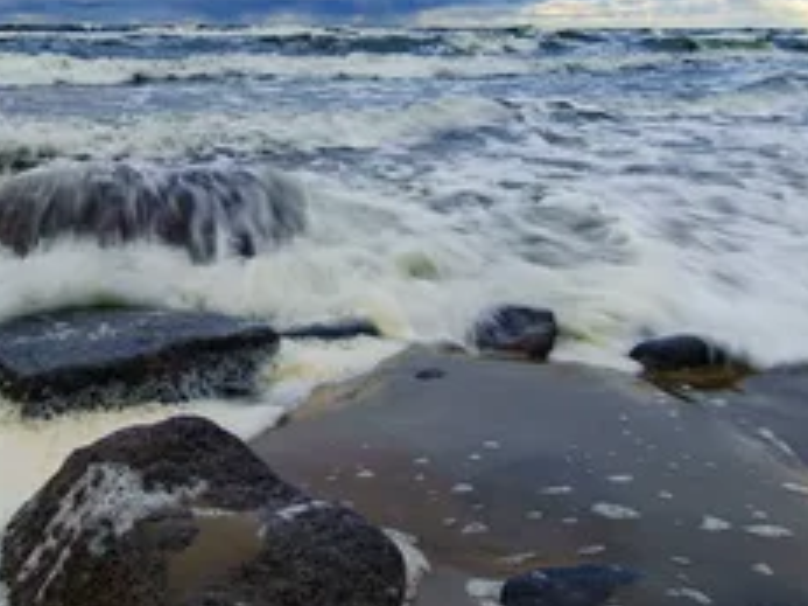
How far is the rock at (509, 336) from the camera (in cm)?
418.2
